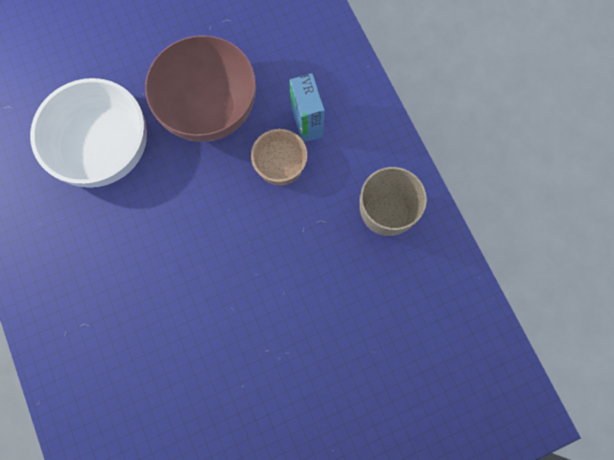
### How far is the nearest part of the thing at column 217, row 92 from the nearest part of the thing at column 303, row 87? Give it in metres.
0.04 meters

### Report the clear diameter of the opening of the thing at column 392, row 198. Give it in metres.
0.07 meters

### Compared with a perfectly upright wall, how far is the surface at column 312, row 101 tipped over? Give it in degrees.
90 deg

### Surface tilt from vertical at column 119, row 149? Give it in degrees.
90 deg

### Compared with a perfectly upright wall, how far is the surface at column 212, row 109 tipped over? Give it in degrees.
90 deg

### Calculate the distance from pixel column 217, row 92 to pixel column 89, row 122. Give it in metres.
0.18 meters

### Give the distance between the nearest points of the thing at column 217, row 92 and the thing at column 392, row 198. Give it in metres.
0.17 meters

